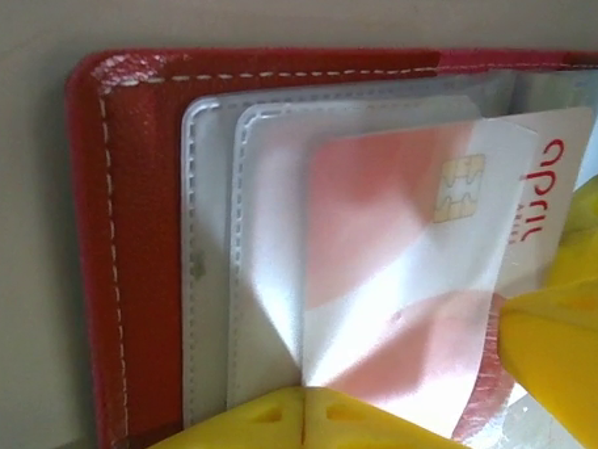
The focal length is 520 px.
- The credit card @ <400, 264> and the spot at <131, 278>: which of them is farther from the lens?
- the credit card @ <400, 264>
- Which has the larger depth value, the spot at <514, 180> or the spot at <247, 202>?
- the spot at <514, 180>
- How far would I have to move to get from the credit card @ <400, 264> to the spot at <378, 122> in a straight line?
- 26 mm
